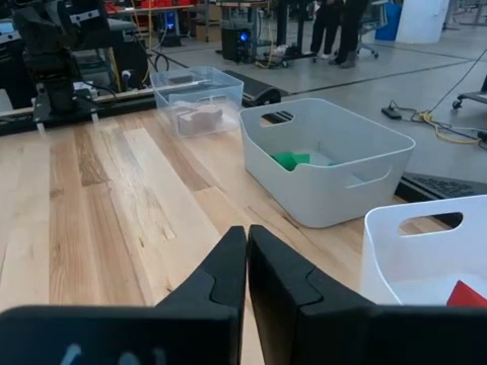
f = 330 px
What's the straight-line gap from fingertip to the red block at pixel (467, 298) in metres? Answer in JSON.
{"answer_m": 0.221}

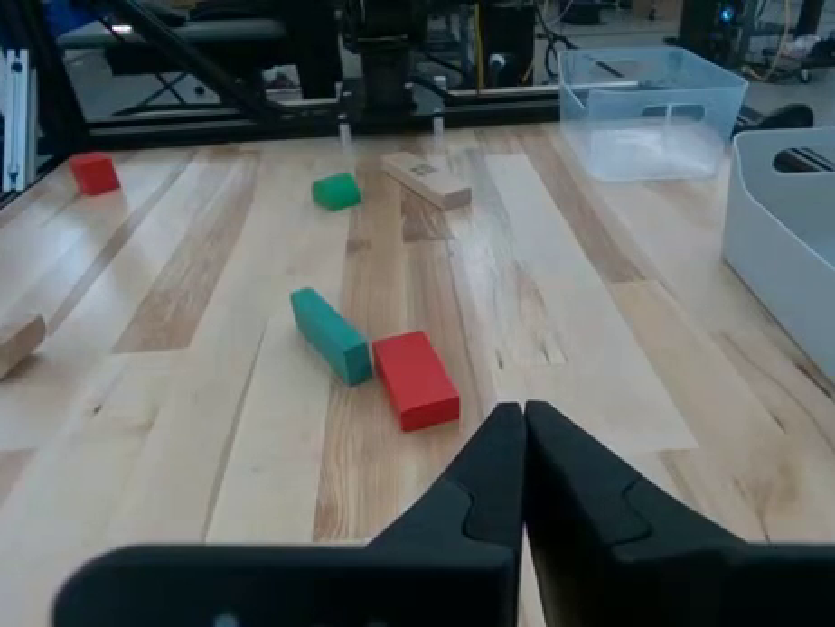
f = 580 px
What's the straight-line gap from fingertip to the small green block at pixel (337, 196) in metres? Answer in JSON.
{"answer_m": 0.437}

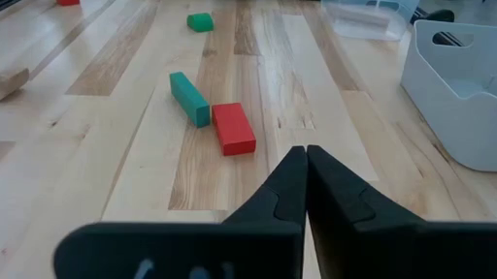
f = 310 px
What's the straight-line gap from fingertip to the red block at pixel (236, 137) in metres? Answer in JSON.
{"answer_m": 0.182}

